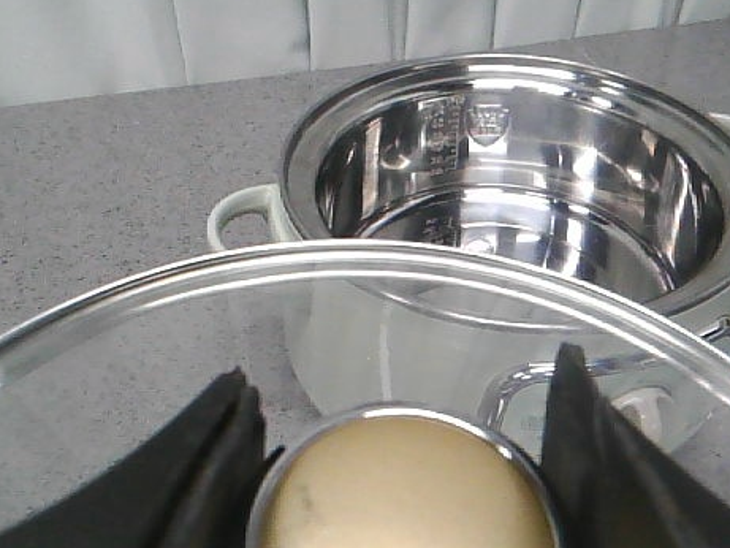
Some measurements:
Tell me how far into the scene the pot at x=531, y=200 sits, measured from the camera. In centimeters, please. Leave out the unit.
47.8
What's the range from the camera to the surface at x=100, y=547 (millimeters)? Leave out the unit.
77
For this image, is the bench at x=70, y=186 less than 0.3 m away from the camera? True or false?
false
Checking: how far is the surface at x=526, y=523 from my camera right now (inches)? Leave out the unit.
3.9
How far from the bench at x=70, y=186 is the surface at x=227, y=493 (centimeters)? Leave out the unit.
55.7
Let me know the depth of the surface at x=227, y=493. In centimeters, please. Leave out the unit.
10.1
